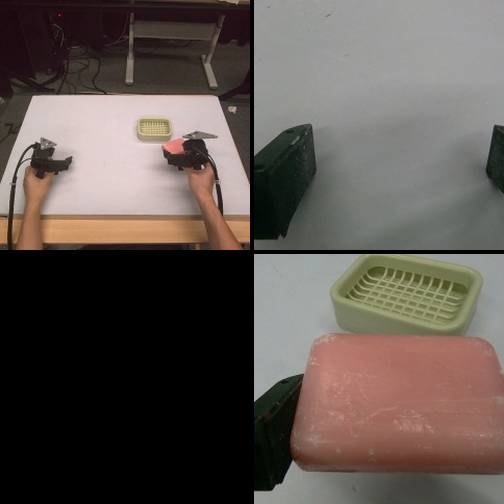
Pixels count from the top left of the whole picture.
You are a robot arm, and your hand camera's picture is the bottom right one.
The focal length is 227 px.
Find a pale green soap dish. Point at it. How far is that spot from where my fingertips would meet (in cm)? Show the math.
Where the fingertips would meet: pixel (399, 391), depth ≈ 11.2 cm
Pale green soap dish: pixel (406, 296), depth ≈ 21.9 cm
Ahead = object depth - fingertip depth = 21.9 - 11.2 = 10.7 cm
Right of the fingertips ≈ 1.5 cm
Down from the fingertips ≈ -8.6 cm
Distance = √(ahead² + right² + down²) = √(10.7² + 1.5² + (-8.6)²) = 13.8 cm
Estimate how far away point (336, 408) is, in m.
0.074
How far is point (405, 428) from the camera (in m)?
0.070
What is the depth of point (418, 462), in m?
0.068
